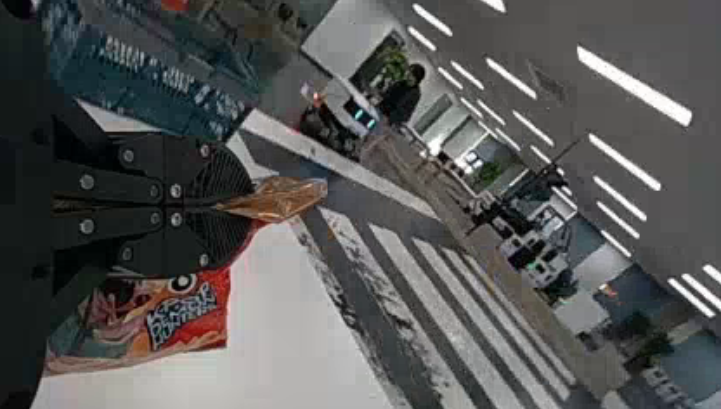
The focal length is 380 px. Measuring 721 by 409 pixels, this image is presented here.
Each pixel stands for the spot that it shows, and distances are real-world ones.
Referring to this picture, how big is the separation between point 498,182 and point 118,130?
43.783 feet

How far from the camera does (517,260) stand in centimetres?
869.5

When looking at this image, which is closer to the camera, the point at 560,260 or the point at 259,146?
the point at 259,146

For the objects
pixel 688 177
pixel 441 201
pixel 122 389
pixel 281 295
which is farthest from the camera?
pixel 441 201

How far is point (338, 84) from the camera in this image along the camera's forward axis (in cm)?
477.5

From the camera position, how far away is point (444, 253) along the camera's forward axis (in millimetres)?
5042

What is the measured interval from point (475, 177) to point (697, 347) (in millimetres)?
8313

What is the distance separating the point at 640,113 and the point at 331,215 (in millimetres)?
3492

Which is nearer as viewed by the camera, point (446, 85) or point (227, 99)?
point (227, 99)

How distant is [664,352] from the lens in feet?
37.091

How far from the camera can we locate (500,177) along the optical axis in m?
12.856

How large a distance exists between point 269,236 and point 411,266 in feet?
10.164

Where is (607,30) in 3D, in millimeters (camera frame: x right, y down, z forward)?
(2148, -1517, 3197)

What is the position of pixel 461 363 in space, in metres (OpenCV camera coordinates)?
(0.764, 1.198, 2.819)

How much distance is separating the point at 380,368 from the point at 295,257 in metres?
1.560

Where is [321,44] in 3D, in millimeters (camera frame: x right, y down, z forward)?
(-1033, -4251, 9952)

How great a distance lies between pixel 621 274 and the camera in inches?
488.74

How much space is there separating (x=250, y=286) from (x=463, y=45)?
8307mm

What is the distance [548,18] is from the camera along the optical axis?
389.8 centimetres

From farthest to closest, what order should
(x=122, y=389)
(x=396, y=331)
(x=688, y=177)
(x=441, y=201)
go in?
1. (x=441, y=201)
2. (x=688, y=177)
3. (x=396, y=331)
4. (x=122, y=389)

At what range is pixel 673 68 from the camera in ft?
9.480

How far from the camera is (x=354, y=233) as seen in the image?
3207mm

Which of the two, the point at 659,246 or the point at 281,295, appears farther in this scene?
the point at 659,246
